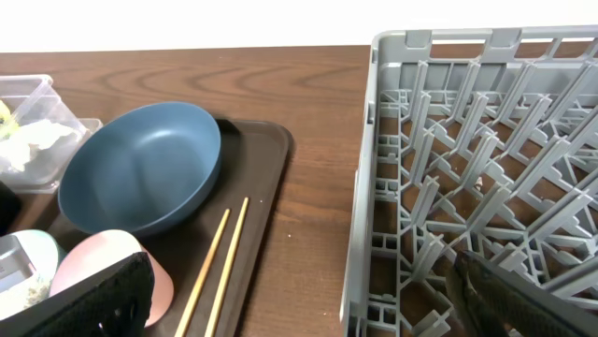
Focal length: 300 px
In which direction and by how much should the end effector translate sideways to align with the grey rack at [470, 116]? Answer in centimeters. right: 18.4 cm
Forward distance along the gripper's axis, fingertips to the grey rack at [470, 116]? Answer in centimeters. 24.5 cm
